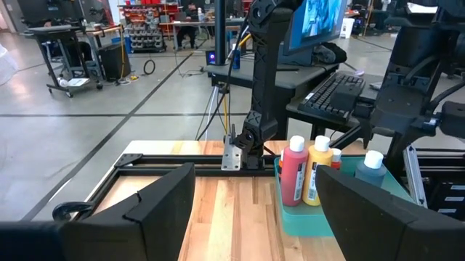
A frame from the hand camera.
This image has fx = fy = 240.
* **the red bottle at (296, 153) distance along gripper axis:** 332 mm
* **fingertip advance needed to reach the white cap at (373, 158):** 278 mm
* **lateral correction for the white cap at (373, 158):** Right
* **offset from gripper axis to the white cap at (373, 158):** Right by 235 mm, then down by 129 mm
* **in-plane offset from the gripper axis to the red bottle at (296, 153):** Right by 111 mm, then down by 144 mm
